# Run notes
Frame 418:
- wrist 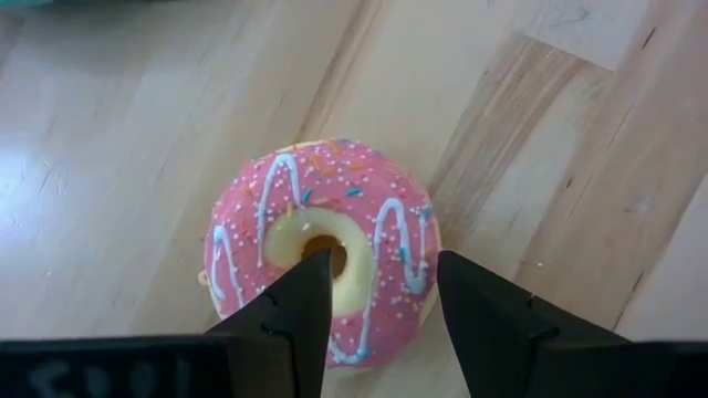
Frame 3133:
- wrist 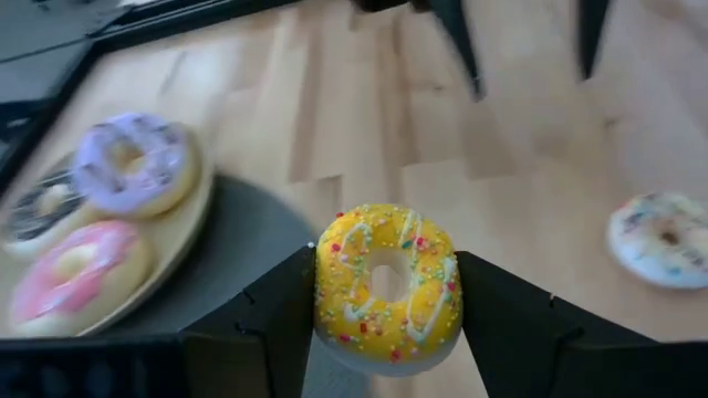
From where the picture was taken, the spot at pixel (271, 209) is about 25.7 cm away.
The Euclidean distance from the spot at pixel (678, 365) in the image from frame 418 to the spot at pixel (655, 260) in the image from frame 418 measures 11.6 cm.
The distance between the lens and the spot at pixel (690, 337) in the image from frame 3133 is 15.7 cm.
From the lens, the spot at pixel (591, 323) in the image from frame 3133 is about 6.4 cm away.
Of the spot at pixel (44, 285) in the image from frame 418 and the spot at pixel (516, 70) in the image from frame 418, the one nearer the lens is the spot at pixel (516, 70) in the image from frame 418.
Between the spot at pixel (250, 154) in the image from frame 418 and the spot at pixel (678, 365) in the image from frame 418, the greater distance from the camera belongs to the spot at pixel (250, 154) in the image from frame 418.
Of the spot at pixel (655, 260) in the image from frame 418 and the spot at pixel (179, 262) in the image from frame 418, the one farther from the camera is the spot at pixel (179, 262) in the image from frame 418.
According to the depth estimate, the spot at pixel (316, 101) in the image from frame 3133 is 31.6 cm from the camera.
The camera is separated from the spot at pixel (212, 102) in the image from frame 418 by 14.7 cm.
